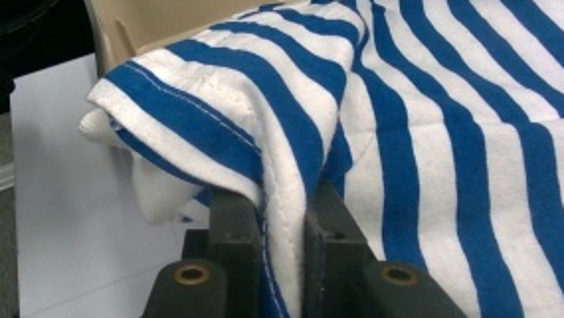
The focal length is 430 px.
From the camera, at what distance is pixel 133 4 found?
14.73 inches

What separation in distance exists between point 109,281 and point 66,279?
0.100 ft

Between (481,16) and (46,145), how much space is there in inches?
12.37

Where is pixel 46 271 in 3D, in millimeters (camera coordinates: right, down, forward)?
(-155, 74, 262)

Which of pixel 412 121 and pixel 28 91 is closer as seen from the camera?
pixel 412 121

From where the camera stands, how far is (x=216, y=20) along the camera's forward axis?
16.40 inches

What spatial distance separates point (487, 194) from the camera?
0.135m

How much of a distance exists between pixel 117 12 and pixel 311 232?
35.0cm

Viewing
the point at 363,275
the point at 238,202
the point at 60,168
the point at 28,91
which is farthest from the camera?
the point at 28,91

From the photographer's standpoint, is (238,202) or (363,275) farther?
(238,202)

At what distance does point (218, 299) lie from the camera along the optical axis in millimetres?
63

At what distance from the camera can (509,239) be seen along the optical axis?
13.1 cm

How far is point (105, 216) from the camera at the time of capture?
287mm

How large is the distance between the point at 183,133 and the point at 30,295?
0.222 metres

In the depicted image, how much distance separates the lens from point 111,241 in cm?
27.4

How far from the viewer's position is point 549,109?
0.503 feet

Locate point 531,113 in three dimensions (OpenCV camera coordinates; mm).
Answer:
(80, -14, 151)

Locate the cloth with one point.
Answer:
[424,133]
